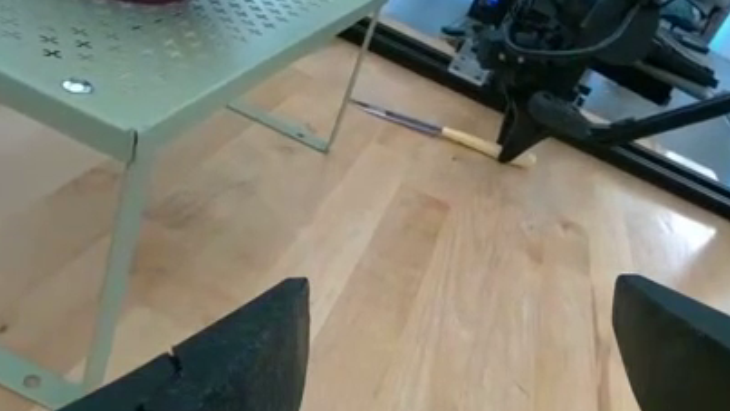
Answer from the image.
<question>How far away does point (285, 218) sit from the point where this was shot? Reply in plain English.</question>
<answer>From the viewpoint of this photo, point (285, 218) is 43.6 cm away.</answer>
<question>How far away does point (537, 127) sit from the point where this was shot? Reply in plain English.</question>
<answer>From the viewpoint of this photo, point (537, 127) is 61.7 cm away.</answer>
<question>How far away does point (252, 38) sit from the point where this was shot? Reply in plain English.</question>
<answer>From the viewpoint of this photo, point (252, 38) is 28.2 cm away.</answer>
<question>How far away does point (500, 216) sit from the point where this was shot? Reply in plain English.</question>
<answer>From the viewpoint of this photo, point (500, 216) is 54.6 cm away.</answer>
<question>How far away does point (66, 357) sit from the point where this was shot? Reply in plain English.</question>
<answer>From the viewpoint of this photo, point (66, 357) is 29.1 cm away.</answer>
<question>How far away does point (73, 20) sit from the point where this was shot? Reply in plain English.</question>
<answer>From the viewpoint of this photo, point (73, 20) is 23.6 cm away.</answer>
